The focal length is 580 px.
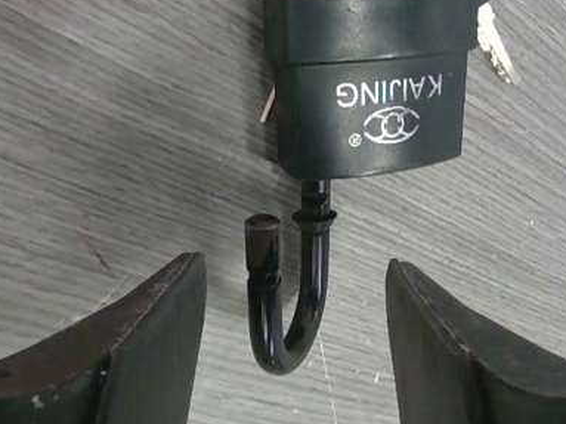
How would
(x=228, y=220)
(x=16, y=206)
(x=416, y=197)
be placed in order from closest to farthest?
1. (x=16, y=206)
2. (x=228, y=220)
3. (x=416, y=197)

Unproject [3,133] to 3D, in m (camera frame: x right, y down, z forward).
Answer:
(-0.065, -0.018, 0.136)

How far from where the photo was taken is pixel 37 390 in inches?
2.54

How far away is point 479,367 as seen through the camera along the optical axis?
79mm

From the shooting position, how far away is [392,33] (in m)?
0.141

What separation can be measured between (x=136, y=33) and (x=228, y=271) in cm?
7.0

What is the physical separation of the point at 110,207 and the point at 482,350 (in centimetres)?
10.1

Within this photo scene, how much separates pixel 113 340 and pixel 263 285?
0.177 ft

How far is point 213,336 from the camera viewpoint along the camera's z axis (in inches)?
6.86

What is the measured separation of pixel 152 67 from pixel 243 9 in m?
0.029

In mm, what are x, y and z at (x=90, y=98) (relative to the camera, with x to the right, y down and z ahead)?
(-47, -28, 143)

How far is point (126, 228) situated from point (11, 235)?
28 mm

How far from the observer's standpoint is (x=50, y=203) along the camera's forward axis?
0.475 ft

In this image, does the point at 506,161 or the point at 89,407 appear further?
the point at 506,161

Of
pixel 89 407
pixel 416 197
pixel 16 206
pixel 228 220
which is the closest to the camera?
pixel 89 407

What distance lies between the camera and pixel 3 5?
5.11 inches

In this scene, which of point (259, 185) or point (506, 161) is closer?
point (259, 185)

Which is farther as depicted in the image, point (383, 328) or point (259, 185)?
point (383, 328)

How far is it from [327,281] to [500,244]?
0.084 m

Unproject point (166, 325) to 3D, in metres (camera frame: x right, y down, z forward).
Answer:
(-0.022, 0.021, 0.110)

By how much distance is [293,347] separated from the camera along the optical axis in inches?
6.48

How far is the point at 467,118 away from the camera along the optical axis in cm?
19.7

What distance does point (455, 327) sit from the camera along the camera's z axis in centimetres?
9.7
